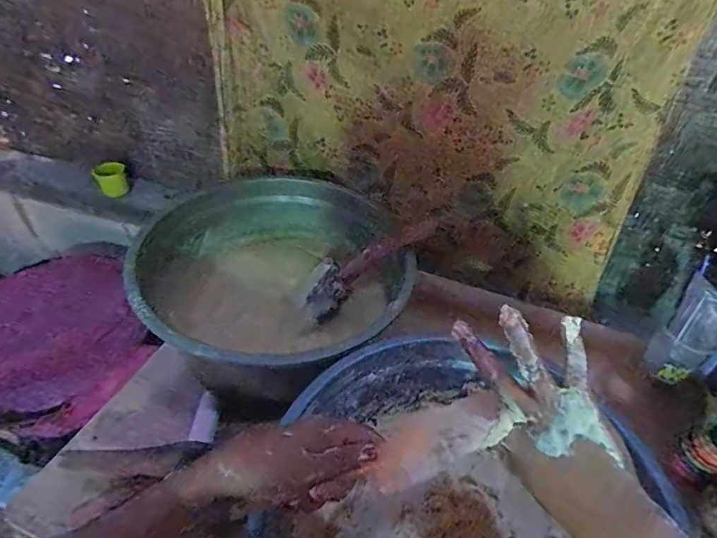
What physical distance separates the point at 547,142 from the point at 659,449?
0.579 metres

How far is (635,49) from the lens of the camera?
2.113ft

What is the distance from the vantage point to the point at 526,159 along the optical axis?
770 mm

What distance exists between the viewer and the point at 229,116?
95.8 cm

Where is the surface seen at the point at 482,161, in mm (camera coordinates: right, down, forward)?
(226, -194, 810)

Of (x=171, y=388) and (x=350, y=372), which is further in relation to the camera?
(x=171, y=388)

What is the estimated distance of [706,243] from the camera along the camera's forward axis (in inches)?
33.91

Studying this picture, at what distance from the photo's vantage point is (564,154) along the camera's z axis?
2.480ft

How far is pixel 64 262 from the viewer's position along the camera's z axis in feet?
3.915

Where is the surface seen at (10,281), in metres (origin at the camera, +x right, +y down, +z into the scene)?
(-0.823, 0.029, 1.127)

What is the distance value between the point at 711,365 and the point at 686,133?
0.400 meters

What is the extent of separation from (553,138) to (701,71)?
0.241m

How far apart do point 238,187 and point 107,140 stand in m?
0.779

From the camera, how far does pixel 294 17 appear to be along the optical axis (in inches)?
30.69

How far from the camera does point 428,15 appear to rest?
2.240 feet

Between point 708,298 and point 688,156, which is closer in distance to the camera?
point 708,298

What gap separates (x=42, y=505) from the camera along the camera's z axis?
586 millimetres

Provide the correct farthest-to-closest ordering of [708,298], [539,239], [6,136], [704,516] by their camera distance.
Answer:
[6,136]
[539,239]
[708,298]
[704,516]

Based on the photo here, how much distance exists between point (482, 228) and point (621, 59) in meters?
0.357

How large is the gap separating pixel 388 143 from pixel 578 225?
15.15 inches

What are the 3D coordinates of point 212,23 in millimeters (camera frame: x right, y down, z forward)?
(-264, -447, 842)

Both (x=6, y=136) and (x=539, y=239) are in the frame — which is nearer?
(x=539, y=239)

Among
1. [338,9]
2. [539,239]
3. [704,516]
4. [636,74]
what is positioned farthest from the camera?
[539,239]
